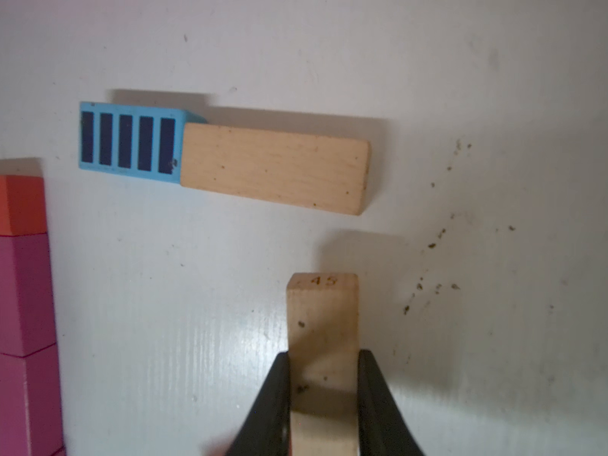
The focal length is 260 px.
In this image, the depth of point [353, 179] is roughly 0.091 m.
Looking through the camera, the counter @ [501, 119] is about 0.090 m away.
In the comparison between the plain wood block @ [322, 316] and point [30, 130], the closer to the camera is the plain wood block @ [322, 316].
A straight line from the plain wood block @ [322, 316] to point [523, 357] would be 0.082 m long.
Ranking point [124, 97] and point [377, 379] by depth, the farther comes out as point [124, 97].
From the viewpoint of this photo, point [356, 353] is 0.085 m away.
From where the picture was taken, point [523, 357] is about 0.095 m away.
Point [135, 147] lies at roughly 0.115 m from the camera.
